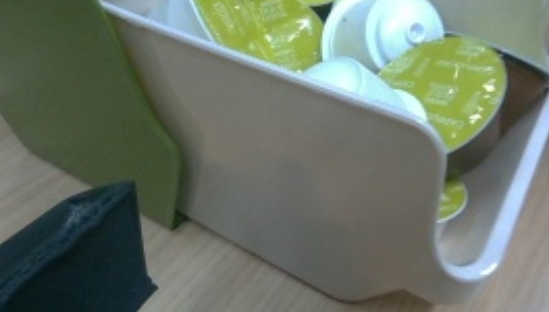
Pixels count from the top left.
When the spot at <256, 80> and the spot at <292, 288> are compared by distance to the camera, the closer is the spot at <256, 80>.
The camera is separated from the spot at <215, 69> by 13.3 cm.
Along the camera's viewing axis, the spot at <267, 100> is 12.9 cm out.
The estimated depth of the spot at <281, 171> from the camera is 14.9 cm.
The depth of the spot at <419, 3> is 18.3 cm.
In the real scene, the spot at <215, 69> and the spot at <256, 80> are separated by 1.5 cm, point to point.
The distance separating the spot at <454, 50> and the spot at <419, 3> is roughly 3.6 cm.
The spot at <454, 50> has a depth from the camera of 15.7 cm.
